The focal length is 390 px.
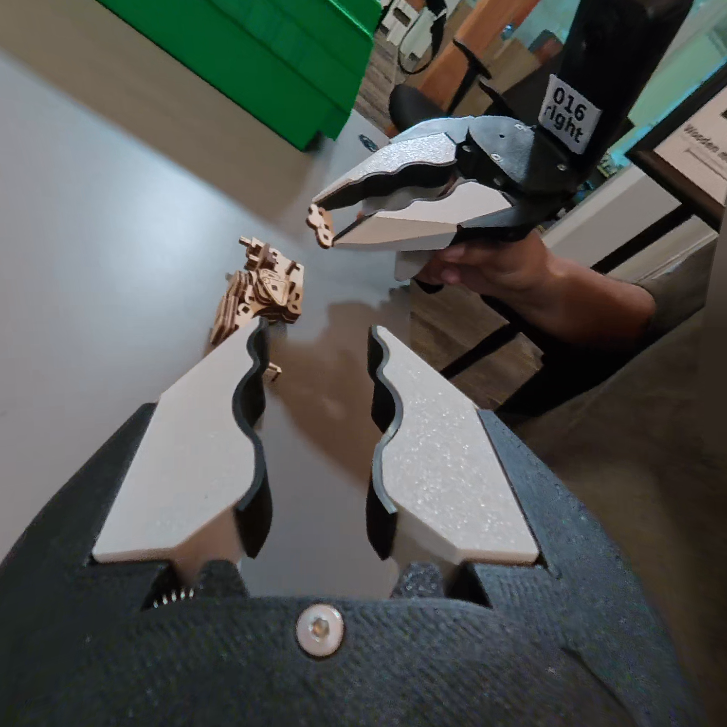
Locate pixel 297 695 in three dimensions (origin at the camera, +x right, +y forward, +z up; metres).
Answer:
(-0.008, 0.044, -0.038)

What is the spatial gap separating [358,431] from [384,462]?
0.447ft

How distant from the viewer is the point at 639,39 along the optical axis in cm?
18.8

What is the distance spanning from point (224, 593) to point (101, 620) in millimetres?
17

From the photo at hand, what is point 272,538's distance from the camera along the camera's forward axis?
6.04 inches

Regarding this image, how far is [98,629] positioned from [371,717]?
0.124ft

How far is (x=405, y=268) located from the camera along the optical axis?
24.8 cm

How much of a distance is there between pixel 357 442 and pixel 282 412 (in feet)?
0.148

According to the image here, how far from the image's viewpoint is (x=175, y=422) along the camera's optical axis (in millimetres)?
84

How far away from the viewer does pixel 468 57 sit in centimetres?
176.9

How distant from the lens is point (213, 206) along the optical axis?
238 mm

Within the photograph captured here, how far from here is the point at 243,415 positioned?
0.301 ft

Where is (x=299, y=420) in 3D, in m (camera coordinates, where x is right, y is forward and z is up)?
(-0.033, 0.193, -0.029)

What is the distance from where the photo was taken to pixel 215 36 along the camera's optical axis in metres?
0.291

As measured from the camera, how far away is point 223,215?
24.0 cm

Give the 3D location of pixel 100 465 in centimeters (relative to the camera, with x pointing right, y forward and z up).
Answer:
(-5.2, 7.3, -2.0)
